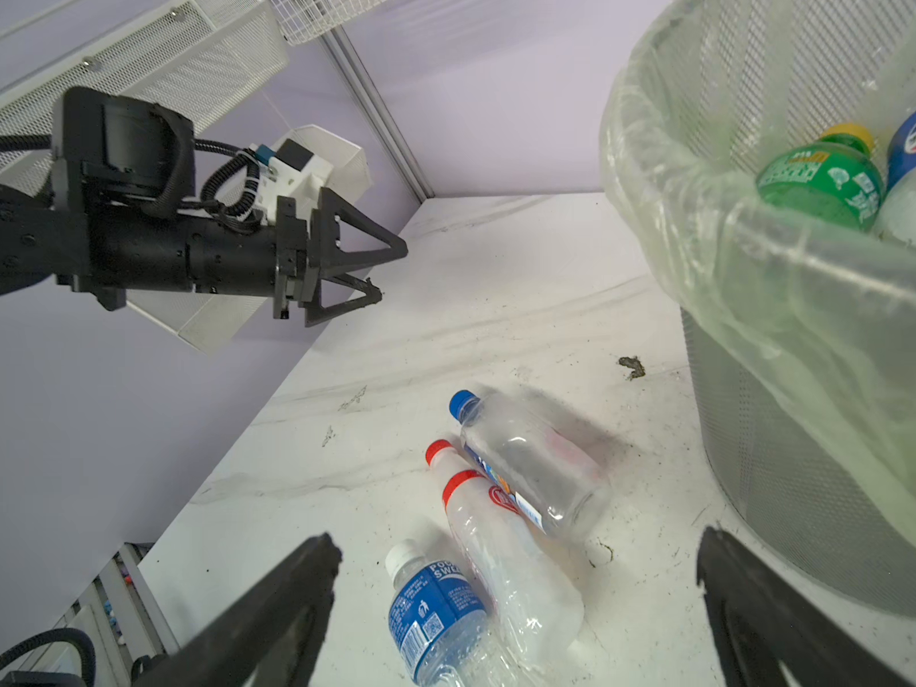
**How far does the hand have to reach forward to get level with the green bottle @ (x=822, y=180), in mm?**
135mm

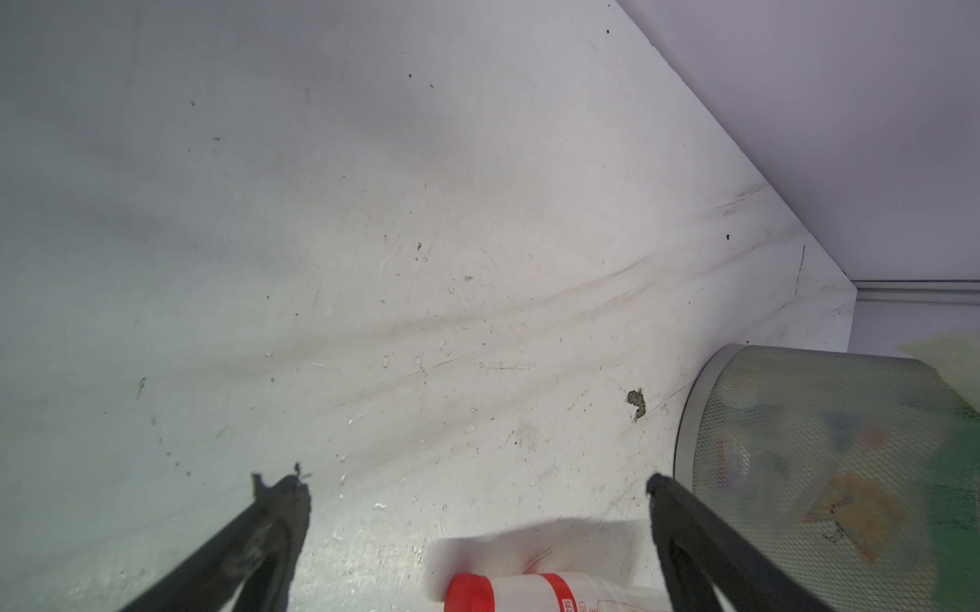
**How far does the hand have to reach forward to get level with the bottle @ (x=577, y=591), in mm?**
56mm

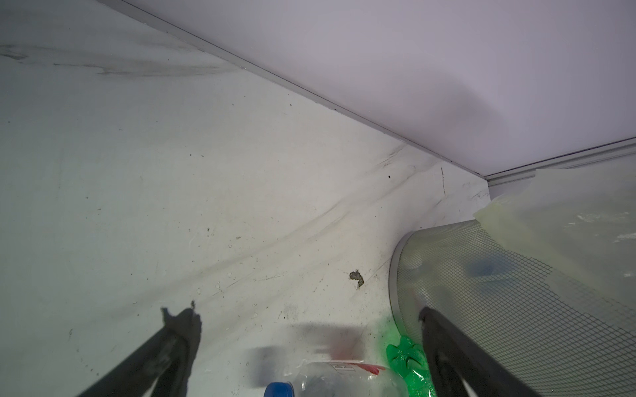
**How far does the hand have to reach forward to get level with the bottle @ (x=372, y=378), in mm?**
83mm

